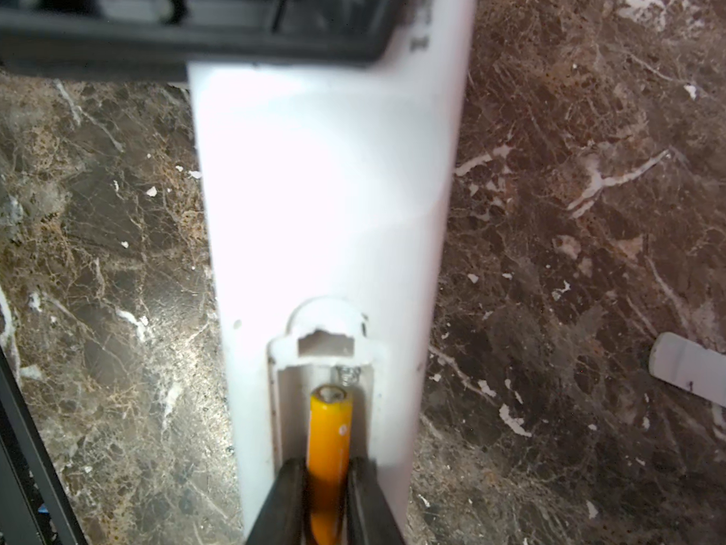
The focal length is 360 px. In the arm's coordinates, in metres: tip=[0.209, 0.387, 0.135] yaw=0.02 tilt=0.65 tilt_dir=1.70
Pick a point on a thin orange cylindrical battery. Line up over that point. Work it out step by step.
Thin orange cylindrical battery: pixel (329, 400)
Where the gripper would land: (319, 478)
Error right in the picture: about 0.003 m
Error up in the picture: about 0.021 m
Picture right, in the arm's axes = (cos(yaw), sin(yaw)) = (cos(0.02), sin(0.02)) = (1.000, 0.020)
Picture up, in the arm's axes = (-sin(yaw), cos(yaw)) = (-0.020, 1.000)
Move = error right * picture right + error up * picture up = 0.003 * (1.000, 0.020) + 0.021 * (-0.020, 1.000) = (0.003, 0.021) m
Goal = tip + move = (0.209, 0.387) + (0.003, 0.021) = (0.212, 0.408) m
Length of the move = sqrt(0.003^2 + 0.021^2) = 0.021 m
Lined up before moving (within 0.02 m)? 0.021 >= 0.02, so no
